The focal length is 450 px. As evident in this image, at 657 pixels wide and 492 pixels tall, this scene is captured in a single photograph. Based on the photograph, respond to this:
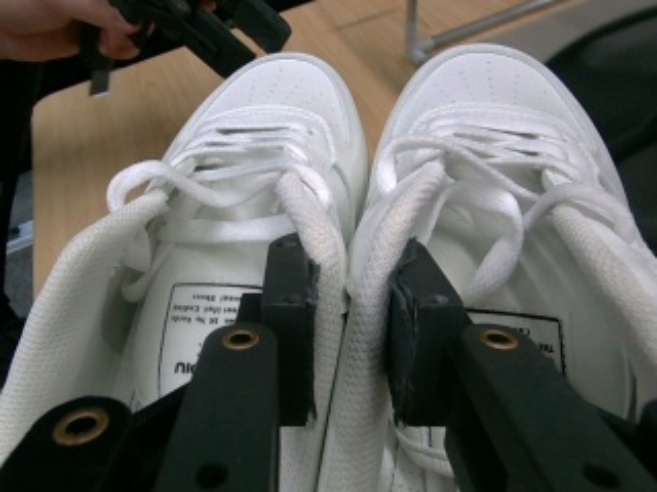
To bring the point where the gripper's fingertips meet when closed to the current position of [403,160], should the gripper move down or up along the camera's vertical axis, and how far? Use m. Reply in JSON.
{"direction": "up", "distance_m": 0.035}

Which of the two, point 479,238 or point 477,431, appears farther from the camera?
point 479,238

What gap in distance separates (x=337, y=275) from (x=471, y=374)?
1.53 inches

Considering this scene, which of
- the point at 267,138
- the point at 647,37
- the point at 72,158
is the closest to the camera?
the point at 267,138

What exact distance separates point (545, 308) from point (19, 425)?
0.430 ft

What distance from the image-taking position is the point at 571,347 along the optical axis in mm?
121

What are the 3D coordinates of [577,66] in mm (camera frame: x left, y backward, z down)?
(-178, -326, -129)

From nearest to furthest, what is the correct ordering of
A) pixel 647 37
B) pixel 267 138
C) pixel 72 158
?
pixel 267 138, pixel 647 37, pixel 72 158

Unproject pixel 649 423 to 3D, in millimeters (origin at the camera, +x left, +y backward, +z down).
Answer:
(-41, -59, 23)

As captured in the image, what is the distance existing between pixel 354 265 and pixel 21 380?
75mm

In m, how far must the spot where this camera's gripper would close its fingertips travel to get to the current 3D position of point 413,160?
0.054

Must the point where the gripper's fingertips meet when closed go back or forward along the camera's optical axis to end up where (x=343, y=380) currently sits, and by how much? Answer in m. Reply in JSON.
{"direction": "back", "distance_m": 0.019}

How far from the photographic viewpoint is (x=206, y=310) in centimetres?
13.5

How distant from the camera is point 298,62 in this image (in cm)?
19.6

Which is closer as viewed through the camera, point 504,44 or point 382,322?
point 382,322

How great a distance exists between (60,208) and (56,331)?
1.038 ft

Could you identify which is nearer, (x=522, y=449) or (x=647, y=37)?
(x=522, y=449)

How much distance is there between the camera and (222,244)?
14.8 centimetres

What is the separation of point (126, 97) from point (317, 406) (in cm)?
44.3

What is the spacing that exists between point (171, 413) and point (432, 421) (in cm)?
4.5

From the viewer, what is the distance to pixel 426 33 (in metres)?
0.443

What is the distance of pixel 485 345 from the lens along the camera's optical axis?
0.071 meters

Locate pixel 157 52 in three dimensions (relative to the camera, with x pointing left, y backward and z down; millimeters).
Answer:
(199, -506, -225)

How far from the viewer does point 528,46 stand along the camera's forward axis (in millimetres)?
403

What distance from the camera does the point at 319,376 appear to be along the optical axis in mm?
93

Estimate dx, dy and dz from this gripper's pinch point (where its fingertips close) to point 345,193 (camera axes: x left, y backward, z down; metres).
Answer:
(-0.003, -0.047, -0.025)

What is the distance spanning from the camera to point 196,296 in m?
0.139
